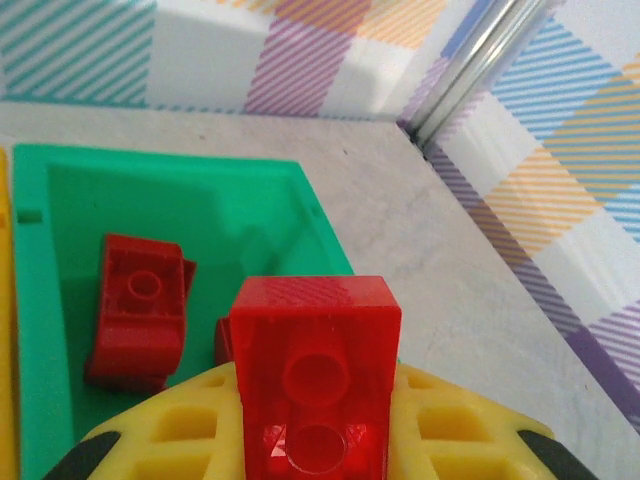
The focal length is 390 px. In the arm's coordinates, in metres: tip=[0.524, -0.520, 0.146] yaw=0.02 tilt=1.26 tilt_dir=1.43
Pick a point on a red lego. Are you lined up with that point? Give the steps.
Red lego: at (315, 375)
Going straight down, the gripper lands at: (317, 389)
Gap right in the picture ≈ -0.010 m
Gap up in the picture ≈ -0.008 m (measured parallel to the ground, though from here the point appears above the landing spot)
Picture right, in the arm's axes = (cos(yaw), sin(yaw)) = (cos(0.02), sin(0.02)) = (1.000, 0.020)
Picture up, in the arm's axes = (-sin(yaw), cos(yaw)) = (-0.020, 1.000)
Move = gap right * picture right + gap up * picture up = -0.010 * (1.000, 0.020) + (-0.008) * (-0.020, 1.000) = (-0.010, -0.008) m
Target = tip + move = (0.524, -0.520) + (-0.010, -0.008) = (0.514, -0.528) m
Length of the move = sqrt((-0.010)^2 + (-0.008)^2) = 0.013 m
Lined up (within 0.02 m)? 0.013 < 0.02, so yes
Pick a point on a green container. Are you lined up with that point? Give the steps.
Green container: at (251, 214)
Going straight down, the gripper lands at: (317, 389)
Gap right in the picture ≈ -0.009 m
Gap up in the picture ≈ 0.115 m
Picture right, in the arm's axes = (cos(yaw), sin(yaw)) = (cos(0.02), sin(0.02)) = (1.000, 0.020)
Picture up, in the arm's axes = (-sin(yaw), cos(yaw)) = (-0.020, 1.000)
Move = gap right * picture right + gap up * picture up = -0.009 * (1.000, 0.020) + 0.115 * (-0.020, 1.000) = (-0.011, 0.115) m
Target = tip + move = (0.524, -0.520) + (-0.011, 0.115) = (0.513, -0.405) m
Length of the move = sqrt((-0.011)^2 + 0.115^2) = 0.116 m
Lined up (within 0.02 m)? 0.116 >= 0.02, so no
